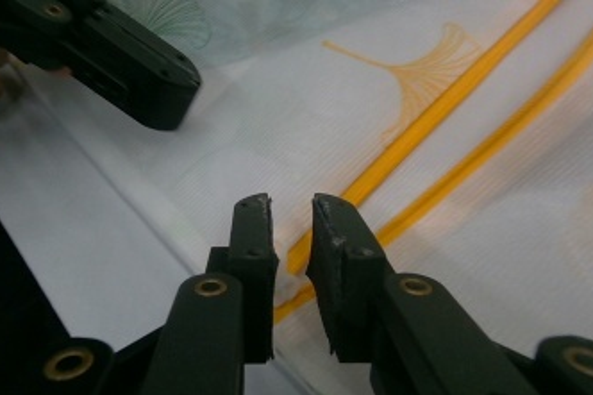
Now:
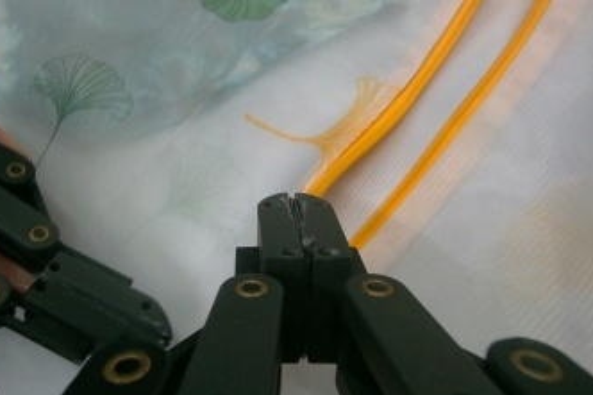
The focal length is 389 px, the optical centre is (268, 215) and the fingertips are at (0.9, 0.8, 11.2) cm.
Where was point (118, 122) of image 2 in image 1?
[196, 50]
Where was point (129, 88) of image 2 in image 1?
[208, 19]
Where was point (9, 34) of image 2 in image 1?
out of view
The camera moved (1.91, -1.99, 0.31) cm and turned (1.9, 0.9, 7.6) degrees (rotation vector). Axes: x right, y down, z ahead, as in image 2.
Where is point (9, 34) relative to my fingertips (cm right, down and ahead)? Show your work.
Match in image 1: out of view, so can't triangulate
Depth by eye: about 19.9 cm
Right of the camera: about -13.4 cm
Down from the camera: about -9.4 cm
From the fingertips = (right, down, depth) - fingertips = (-13.4, -9.4, 19.9) - (0.9, 0.8, 11.2) = (-14.3, -10.2, 8.7) cm
Between the fingers? no
